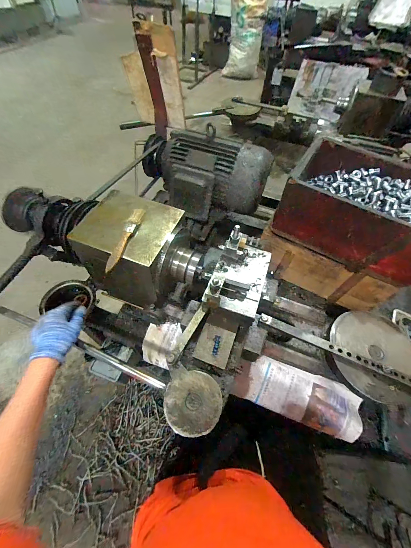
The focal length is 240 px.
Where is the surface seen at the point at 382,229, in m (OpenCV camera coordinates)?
(0.363, -0.091, 0.484)

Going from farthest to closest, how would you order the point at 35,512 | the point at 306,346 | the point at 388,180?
the point at 35,512
the point at 388,180
the point at 306,346

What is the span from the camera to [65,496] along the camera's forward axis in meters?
0.975

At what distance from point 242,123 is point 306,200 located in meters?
0.939

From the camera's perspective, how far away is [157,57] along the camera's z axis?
686mm

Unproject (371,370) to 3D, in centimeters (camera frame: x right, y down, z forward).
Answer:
(33.3, 19.3, 47.2)

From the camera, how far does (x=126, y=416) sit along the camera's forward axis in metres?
1.094

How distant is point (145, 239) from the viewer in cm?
43.8

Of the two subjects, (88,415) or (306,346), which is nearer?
(306,346)

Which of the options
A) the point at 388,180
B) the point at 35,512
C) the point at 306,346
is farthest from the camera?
the point at 35,512

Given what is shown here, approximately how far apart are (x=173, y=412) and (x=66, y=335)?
0.239 metres

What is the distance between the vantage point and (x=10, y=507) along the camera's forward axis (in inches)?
11.93

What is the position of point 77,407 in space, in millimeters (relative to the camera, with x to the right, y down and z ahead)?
(-625, 650, 1153)

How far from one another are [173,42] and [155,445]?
4.735 feet

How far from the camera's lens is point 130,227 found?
0.441 meters

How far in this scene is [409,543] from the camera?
0.493 metres

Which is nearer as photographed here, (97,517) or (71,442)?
(97,517)

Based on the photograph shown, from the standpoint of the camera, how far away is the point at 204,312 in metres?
0.493

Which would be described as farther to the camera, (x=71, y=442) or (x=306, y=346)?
(x=71, y=442)

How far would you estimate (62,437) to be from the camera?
1078mm

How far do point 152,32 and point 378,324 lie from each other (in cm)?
93.7

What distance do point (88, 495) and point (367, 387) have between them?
1.174 m

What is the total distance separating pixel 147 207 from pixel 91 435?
1150mm
